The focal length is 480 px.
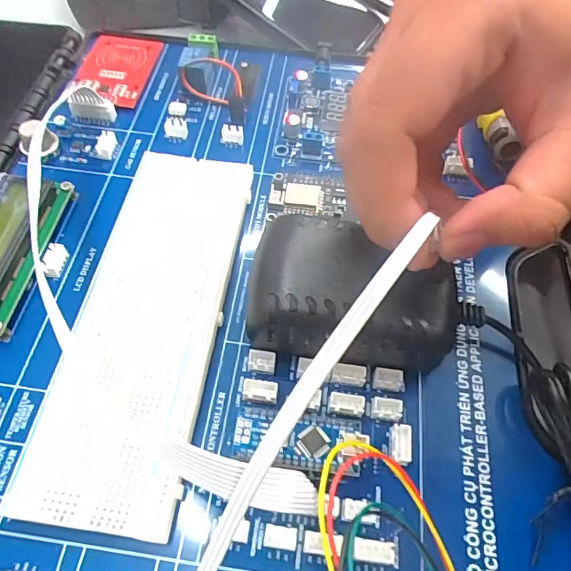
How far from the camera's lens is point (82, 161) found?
244mm

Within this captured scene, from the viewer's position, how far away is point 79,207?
0.230 meters

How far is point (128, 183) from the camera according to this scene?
0.239 meters

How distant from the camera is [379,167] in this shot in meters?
0.134

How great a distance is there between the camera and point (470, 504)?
0.169 metres

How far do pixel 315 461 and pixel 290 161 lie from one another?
0.152m

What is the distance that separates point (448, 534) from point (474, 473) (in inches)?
0.92

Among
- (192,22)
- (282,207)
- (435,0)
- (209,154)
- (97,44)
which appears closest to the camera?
(435,0)

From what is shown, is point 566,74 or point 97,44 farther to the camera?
point 97,44

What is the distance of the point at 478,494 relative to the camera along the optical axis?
0.170m

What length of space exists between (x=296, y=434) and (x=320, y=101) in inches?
7.34

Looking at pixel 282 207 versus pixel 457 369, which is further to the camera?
pixel 282 207

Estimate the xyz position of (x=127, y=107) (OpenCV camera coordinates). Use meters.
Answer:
(-0.087, -0.098, 0.262)

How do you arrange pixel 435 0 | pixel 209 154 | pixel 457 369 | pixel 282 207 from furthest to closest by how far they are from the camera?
pixel 209 154 > pixel 282 207 > pixel 457 369 > pixel 435 0

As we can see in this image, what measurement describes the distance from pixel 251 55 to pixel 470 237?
20.8 cm

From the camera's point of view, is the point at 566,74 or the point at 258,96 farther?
the point at 258,96

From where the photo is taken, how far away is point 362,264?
186 millimetres

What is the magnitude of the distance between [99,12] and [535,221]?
0.347 metres

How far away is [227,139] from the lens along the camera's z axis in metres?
0.253

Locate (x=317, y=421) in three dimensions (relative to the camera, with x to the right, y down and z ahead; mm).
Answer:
(11, 49, 170)

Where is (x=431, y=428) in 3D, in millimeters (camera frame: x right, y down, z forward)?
(56, 55, 183)

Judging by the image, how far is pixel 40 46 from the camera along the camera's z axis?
0.302 metres
